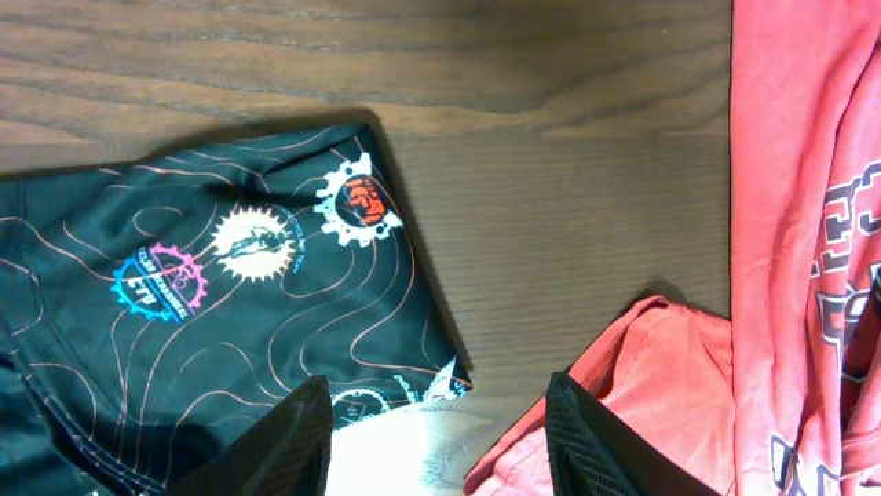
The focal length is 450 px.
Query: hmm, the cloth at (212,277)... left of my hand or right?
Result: Left for the cloth at (212,277).
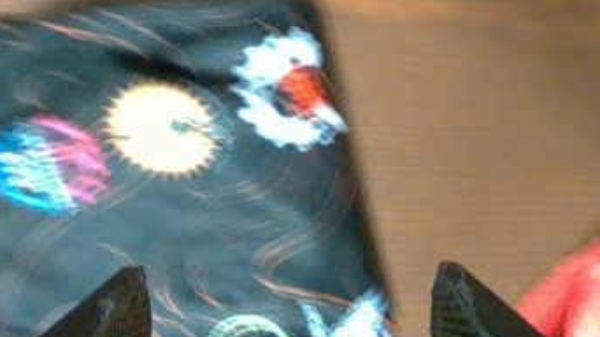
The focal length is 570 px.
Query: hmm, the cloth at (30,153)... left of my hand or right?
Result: Left for the cloth at (30,153).
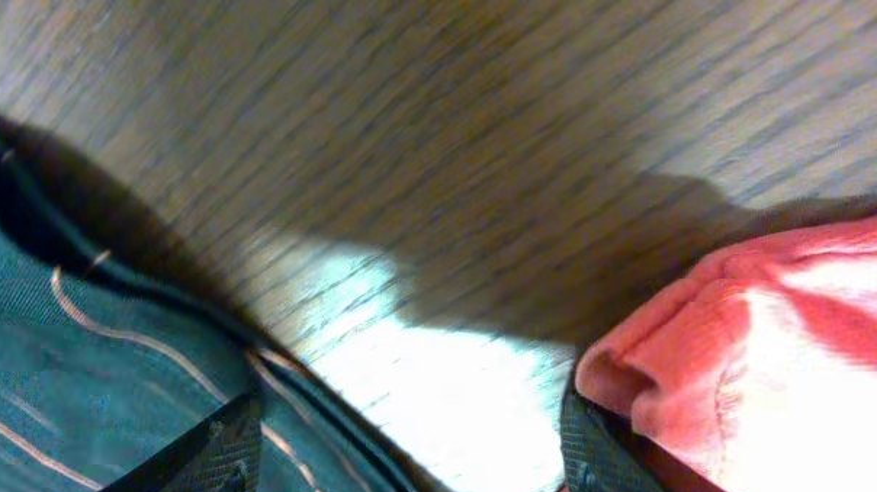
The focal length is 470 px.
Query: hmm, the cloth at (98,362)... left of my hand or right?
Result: Left for the cloth at (98,362).
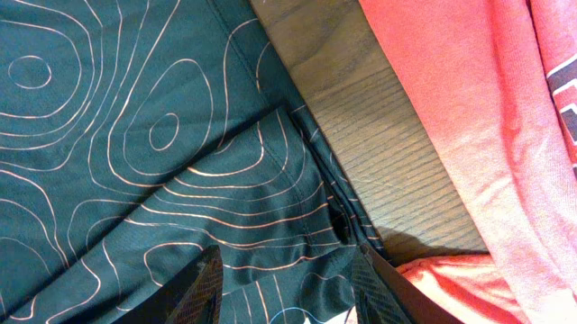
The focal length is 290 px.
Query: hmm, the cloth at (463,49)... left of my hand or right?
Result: Right for the cloth at (463,49).
